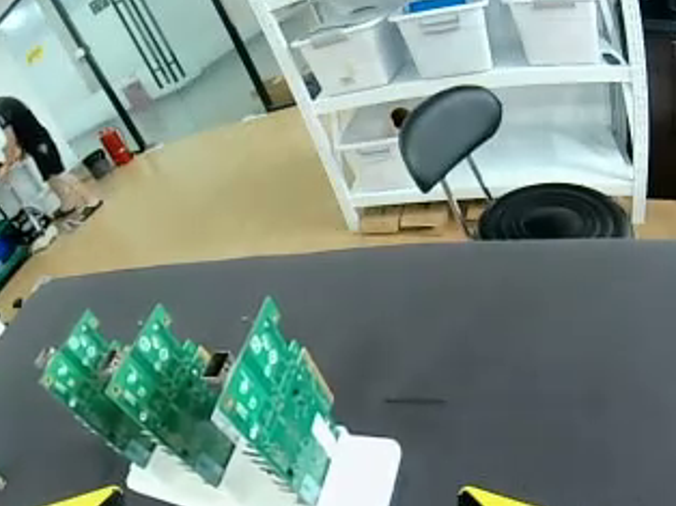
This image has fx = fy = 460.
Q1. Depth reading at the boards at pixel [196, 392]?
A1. The depth is 26.4 centimetres.

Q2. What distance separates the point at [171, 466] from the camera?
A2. 31.7 centimetres, roughly.

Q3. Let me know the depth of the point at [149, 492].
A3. About 30.9 centimetres from the camera.

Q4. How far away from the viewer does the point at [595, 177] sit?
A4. Its depth is about 143.3 centimetres.

